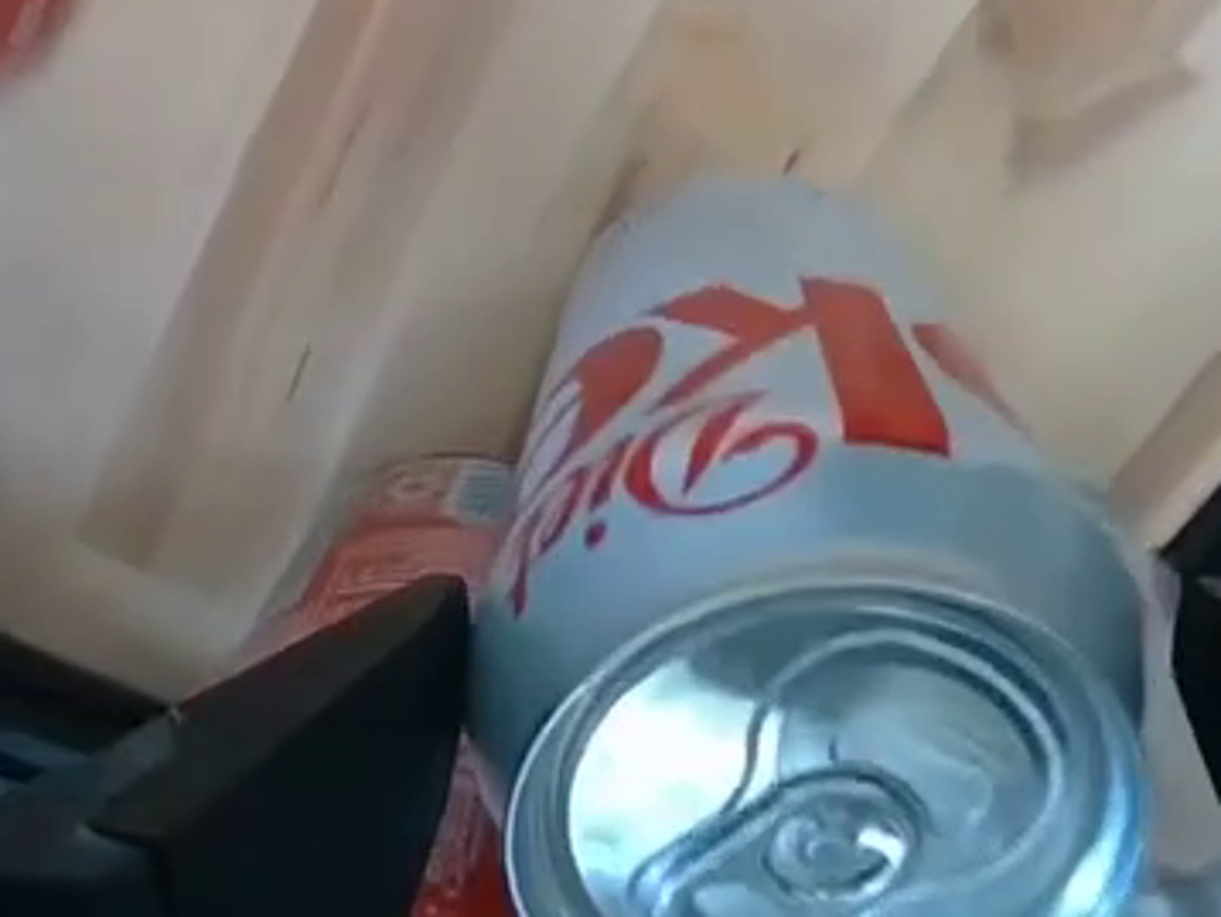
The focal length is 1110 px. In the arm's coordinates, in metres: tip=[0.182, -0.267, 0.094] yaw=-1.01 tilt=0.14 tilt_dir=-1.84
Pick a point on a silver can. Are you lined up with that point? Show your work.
Silver can: pixel (820, 656)
Where the gripper would land: (831, 622)
Error right in the picture ≈ -0.004 m
Error up in the picture ≈ 0.011 m, after correcting for the viewing angle (in raw pixels, the point is below the landing spot)
Picture right, in the arm's axes = (cos(yaw), sin(yaw)) = (cos(-1.01), sin(-1.01)) = (0.532, -0.847)
Picture up, in the arm's axes = (-sin(yaw), cos(yaw)) = (0.847, 0.532)
Move = error right * picture right + error up * picture up = -0.004 * (0.532, -0.847) + 0.011 * (0.847, 0.532) = (0.007, 0.009) m
Goal = tip + move = (0.182, -0.267) + (0.007, 0.009) = (0.189, -0.258) m
Distance to move = sqrt(0.007^2 + 0.009^2) = 0.011 m
Lined up (within 0.02 m)? 0.011 < 0.02, so yes
